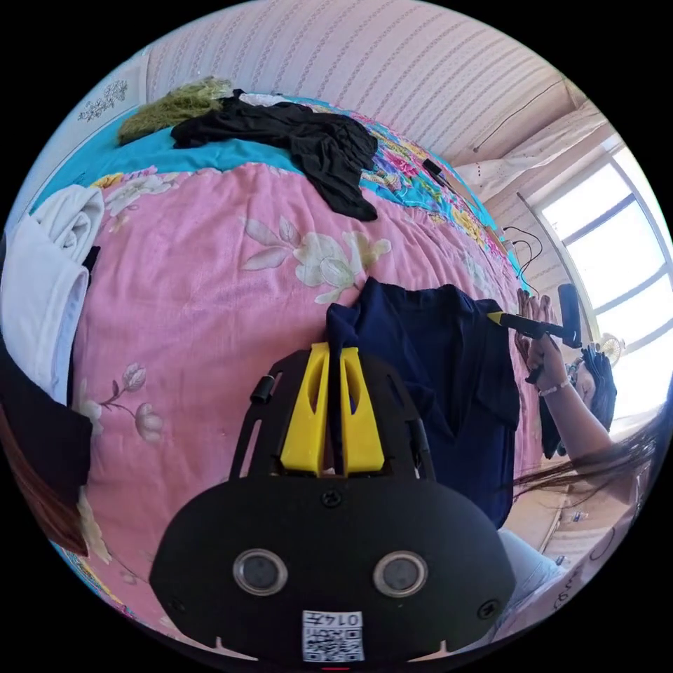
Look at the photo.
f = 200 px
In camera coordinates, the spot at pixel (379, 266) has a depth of 0.277 m.
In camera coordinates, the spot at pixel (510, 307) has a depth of 0.505 m.
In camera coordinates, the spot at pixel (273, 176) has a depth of 0.245 m.
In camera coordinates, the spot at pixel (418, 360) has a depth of 0.259 m.
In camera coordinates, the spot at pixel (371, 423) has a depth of 0.074 m.
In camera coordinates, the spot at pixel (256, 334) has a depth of 0.180 m.
